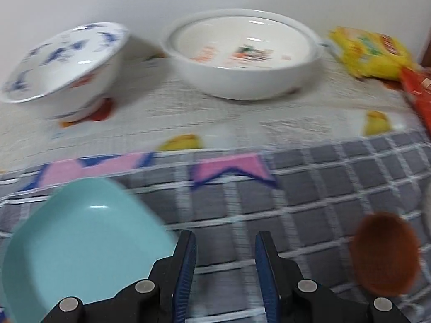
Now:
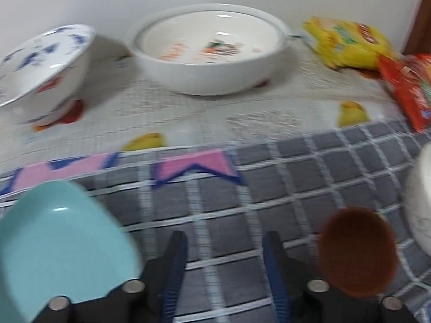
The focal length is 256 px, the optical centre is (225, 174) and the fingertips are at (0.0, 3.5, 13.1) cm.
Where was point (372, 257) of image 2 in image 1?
[397, 260]
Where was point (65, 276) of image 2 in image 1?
[101, 274]
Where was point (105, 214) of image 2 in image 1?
[147, 212]
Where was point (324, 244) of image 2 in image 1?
[356, 247]
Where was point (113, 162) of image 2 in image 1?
[149, 162]
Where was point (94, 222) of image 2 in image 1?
[134, 221]
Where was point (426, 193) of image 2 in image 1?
out of view
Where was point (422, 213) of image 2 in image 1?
out of view
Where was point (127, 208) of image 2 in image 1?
[164, 207]
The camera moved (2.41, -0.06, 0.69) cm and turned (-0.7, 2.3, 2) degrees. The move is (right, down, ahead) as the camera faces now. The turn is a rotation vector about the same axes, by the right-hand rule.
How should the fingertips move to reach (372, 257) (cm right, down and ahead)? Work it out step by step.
In image 1: (397, 260)
Lens distortion: too large to triangulate
Depth ≈ 16.8 cm
Right of the camera ≈ 11.5 cm
Down from the camera ≈ 6.5 cm
Offset = (right, down, depth) - fingertips = (11.5, 6.5, 16.8) - (0.0, 3.5, 13.1) = (11.5, 3.0, 3.7) cm
Is that point where the fingertips would close? no
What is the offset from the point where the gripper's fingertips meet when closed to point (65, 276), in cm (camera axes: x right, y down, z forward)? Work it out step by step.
In image 1: (101, 274)
Lens distortion: too large to triangulate
Depth ≈ 16.3 cm
Right of the camera ≈ -12.7 cm
Down from the camera ≈ 8.1 cm
Offset = (right, down, depth) - fingertips = (-12.7, 8.1, 16.3) - (0.0, 3.5, 13.1) = (-12.7, 4.6, 3.2) cm
Is that point where the fingertips would close? no
